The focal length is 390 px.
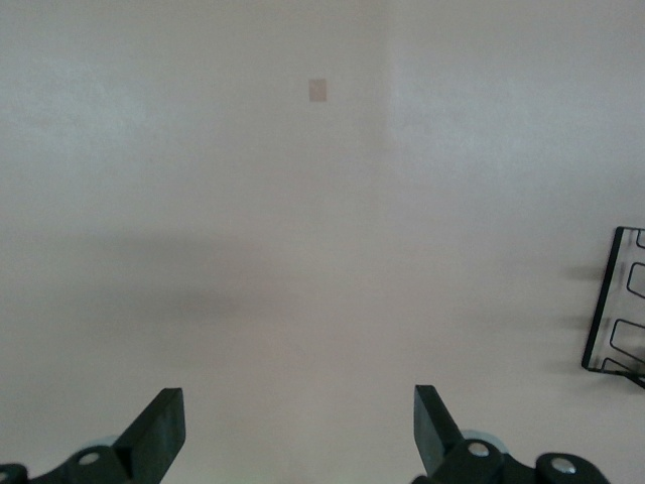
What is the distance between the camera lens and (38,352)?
0.59 m

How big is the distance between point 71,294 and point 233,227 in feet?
0.88

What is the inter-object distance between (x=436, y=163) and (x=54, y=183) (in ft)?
1.78

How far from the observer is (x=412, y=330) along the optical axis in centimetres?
59.5

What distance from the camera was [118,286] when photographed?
0.58m

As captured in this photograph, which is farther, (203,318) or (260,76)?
(203,318)

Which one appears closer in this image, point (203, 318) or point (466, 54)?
point (466, 54)

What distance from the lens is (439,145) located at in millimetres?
547

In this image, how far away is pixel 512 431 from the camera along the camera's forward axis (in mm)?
626

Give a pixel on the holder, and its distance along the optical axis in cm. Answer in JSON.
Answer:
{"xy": [617, 308], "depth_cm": 58.9}

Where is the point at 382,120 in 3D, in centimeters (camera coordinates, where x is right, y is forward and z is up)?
(7.9, 54.0, 17.4)

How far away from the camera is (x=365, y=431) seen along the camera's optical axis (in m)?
0.62

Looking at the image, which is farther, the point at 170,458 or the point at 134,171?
the point at 134,171

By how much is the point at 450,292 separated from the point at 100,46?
0.60 meters

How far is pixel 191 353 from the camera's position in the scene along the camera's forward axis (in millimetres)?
598

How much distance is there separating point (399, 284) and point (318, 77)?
0.32m

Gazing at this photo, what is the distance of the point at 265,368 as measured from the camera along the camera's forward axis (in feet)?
1.98

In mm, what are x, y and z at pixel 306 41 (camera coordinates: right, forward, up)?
(-25, 520, 274)
